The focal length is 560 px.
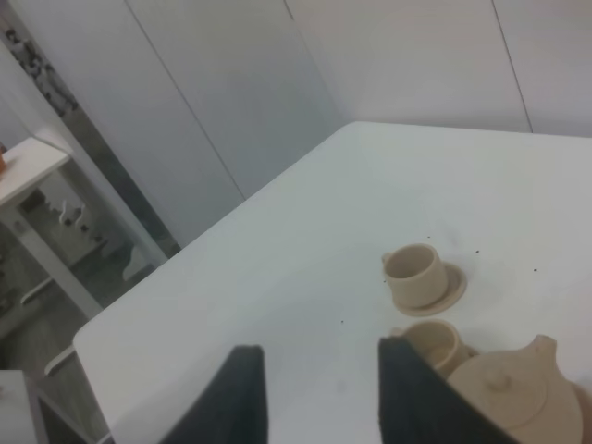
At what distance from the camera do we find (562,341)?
43.5 cm

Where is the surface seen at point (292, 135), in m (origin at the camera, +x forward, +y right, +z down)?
(1.175, -0.002, -0.189)

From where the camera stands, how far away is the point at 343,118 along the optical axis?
1.06 metres

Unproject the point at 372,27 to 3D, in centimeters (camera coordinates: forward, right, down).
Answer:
(83.1, 11.7, -29.2)

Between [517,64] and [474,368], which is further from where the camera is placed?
[517,64]

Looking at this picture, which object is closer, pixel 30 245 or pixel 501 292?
pixel 501 292

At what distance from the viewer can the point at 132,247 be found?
8.352 feet

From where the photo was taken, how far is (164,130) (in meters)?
1.58

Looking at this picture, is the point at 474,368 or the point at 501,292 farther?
the point at 501,292

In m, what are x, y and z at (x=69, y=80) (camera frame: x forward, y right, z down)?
(1.869, -0.742, -0.478)

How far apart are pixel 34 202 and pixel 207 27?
2082 mm

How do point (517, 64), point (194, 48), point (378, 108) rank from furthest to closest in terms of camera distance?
point (194, 48)
point (378, 108)
point (517, 64)

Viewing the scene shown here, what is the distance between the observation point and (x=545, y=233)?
0.54 meters

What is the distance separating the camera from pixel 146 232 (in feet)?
7.70

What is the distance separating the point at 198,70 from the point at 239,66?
0.17 metres

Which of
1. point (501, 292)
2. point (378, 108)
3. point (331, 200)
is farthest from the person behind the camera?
point (378, 108)

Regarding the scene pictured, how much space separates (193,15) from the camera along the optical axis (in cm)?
116.3

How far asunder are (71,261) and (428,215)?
2.56m

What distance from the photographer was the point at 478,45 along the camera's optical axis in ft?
2.27

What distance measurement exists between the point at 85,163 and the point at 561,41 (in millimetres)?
1935

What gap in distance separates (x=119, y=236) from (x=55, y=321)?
1.554 ft

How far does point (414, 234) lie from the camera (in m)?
0.64

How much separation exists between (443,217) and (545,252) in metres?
0.14
